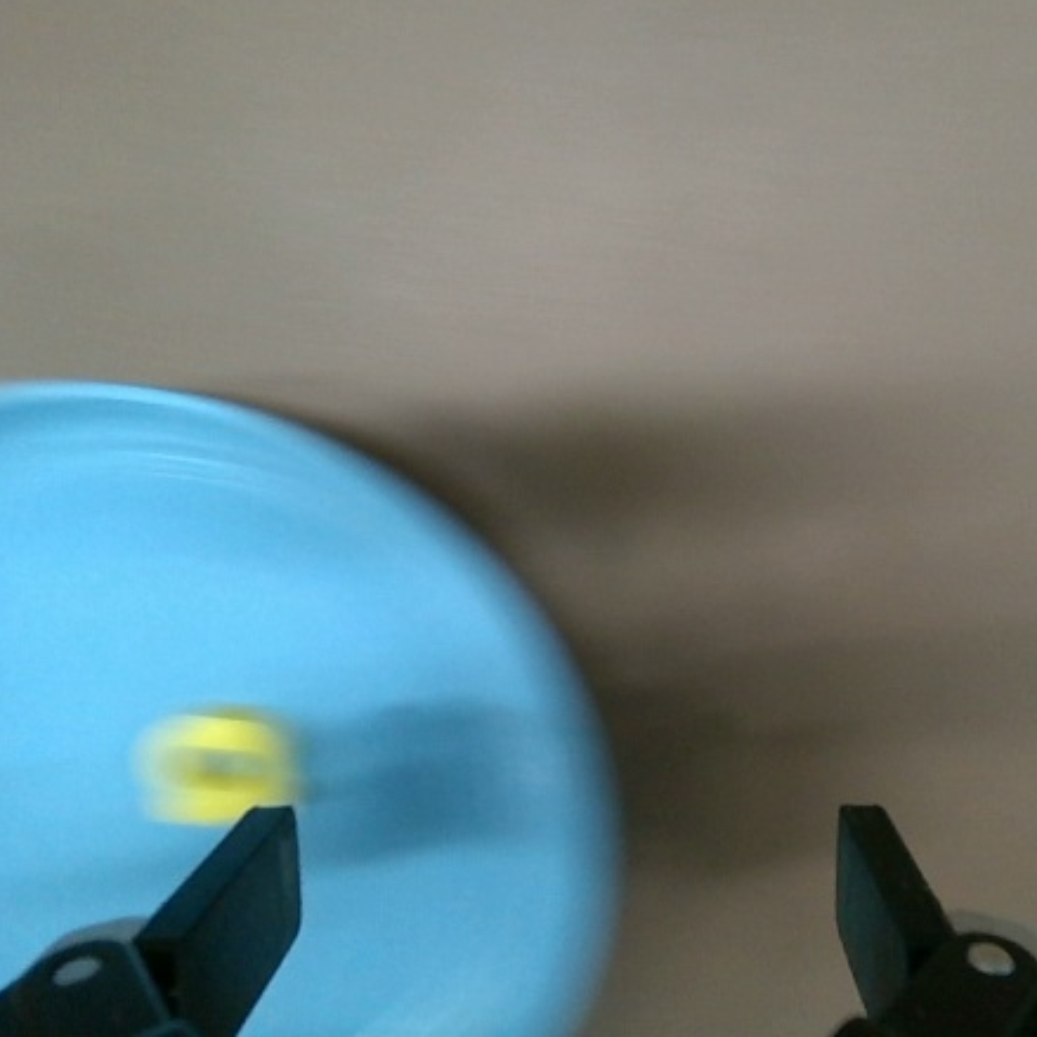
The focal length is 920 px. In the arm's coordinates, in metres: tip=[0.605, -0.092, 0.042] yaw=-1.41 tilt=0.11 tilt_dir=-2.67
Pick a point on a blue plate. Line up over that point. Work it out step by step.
Blue plate: pixel (5, 587)
Where the gripper would land: (575, 754)
Gap right in the picture ~ -0.122 m
Gap up in the picture ~ 0.034 m
Picture right, in the arm's axes = (cos(yaw), sin(yaw)) = (cos(-1.41), sin(-1.41)) = (0.160, -0.987)
Picture up, in the arm's axes = (-sin(yaw), cos(yaw)) = (0.987, 0.160)
Move = gap right * picture right + gap up * picture up = -0.122 * (0.160, -0.987) + 0.034 * (0.987, 0.160) = (0.014, 0.126) m
Target = tip + move = (0.605, -0.092) + (0.014, 0.126) = (0.619, 0.034) m
Length of the move = sqrt(0.014**2 + 0.126**2) = 0.127 m
Lined up before the move (within 0.02 m)? 0.127 >= 0.02, so no
